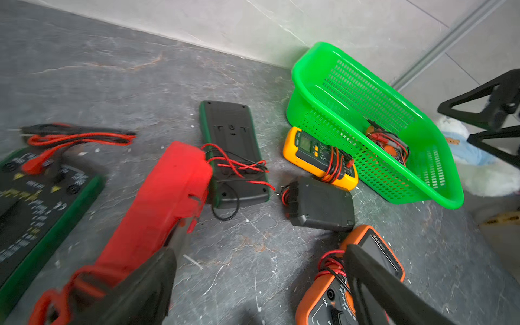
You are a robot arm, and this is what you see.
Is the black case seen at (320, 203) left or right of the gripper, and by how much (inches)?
Right 3.4 in
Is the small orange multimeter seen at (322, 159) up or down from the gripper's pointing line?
Down
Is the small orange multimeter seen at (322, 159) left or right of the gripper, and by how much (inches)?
Right 4.2 in
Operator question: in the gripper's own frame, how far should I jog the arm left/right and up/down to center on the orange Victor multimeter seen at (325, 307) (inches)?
Right 2.9 in, down 5.7 in
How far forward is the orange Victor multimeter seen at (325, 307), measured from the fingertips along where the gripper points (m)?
0.047 m
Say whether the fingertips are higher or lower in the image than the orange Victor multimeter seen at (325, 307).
Higher
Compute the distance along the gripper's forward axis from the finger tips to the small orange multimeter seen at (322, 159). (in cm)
21.2 cm
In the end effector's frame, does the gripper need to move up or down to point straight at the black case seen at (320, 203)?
Down
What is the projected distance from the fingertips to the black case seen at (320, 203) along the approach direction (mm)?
142 mm
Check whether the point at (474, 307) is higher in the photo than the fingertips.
No
